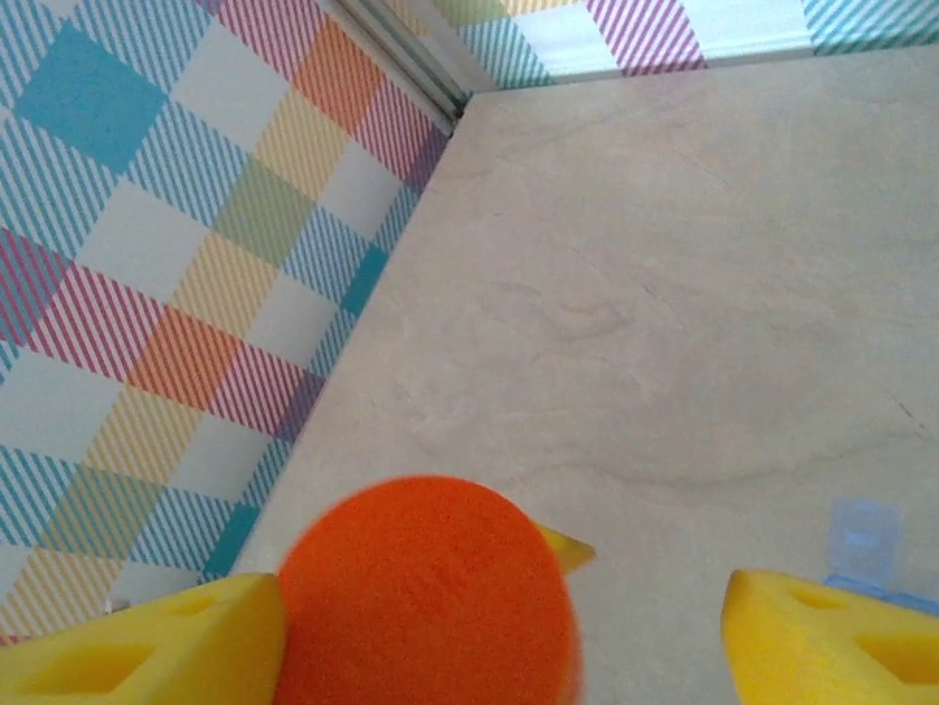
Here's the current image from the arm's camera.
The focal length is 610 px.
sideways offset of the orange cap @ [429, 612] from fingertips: left by 1.1 cm
